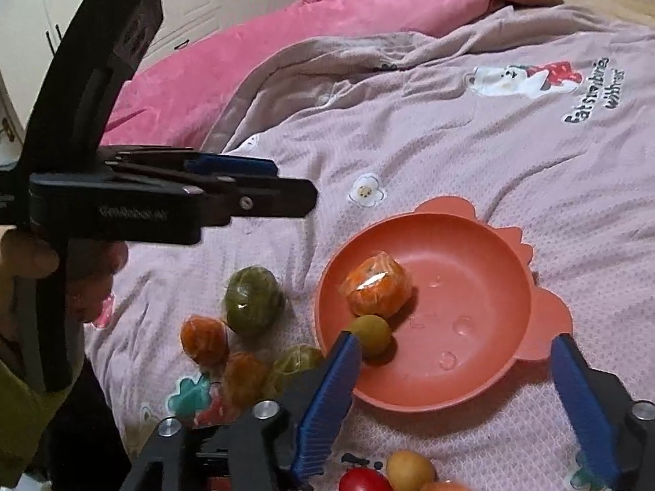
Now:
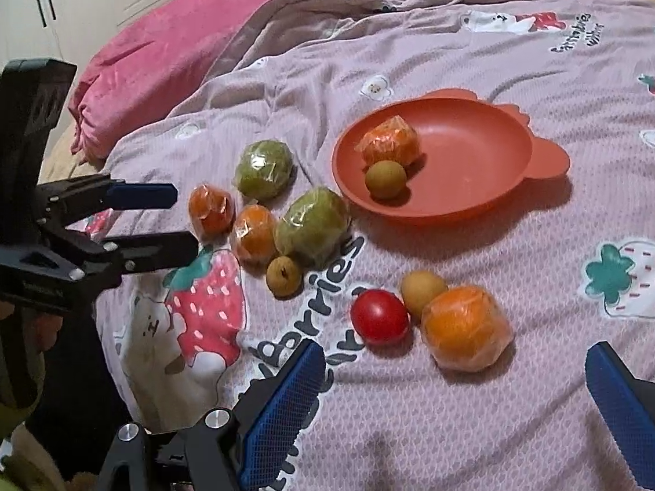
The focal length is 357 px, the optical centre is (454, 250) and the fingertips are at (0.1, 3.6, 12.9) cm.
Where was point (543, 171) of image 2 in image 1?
[539, 350]
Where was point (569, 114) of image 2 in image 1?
[582, 228]
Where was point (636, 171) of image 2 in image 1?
[651, 317]
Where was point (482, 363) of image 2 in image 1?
out of view
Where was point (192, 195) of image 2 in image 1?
[182, 330]
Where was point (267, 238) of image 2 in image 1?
[255, 395]
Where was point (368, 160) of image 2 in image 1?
[352, 309]
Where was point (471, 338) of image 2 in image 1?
out of view
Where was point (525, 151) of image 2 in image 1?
[524, 308]
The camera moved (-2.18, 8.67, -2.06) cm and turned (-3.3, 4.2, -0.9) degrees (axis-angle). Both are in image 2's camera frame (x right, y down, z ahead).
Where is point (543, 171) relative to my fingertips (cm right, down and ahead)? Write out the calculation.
Same point in image 1: (539, 350)
Lens distortion: small
Corrected for the turn = (539, 350) rotated by (3.3, -4.2, 0.9) degrees = (509, 328)
Disparity in y = 328 − 171 = 157 px
Pixels from centre = 328 − 250 = 78 px
Depth = (focal length × move down − pixels from centre × move ahead) ÷ disparity = (357 × 8.67 − 78 × (-2.06)) ÷ 157 = (3095.19 − (-160.68)) ÷ 157 = 3255.87 ÷ 157 = 20.7 cm
Right of the camera ≈ 5.4 cm
Down from the camera ≈ -4.8 cm
Offset = (right, down, depth) − fingertips = (5.4, -4.8, 20.7) − (0.1, 3.6, 12.9) = (5.3, -8.4, 7.8) cm
If I closed now, would that point be between the fingertips? no
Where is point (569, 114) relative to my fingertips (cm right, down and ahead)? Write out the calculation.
Same point in image 1: (582, 228)
Lens distortion: too large to triangulate
Depth ≈ 27.4 cm
Right of the camera ≈ 9.7 cm
Down from the camera ≈ -11.5 cm
Offset = (right, down, depth) − fingertips = (9.7, -11.5, 27.4) − (0.1, 3.6, 12.9) = (9.6, -15.1, 14.5) cm
If I closed now, would that point be between the fingertips? no
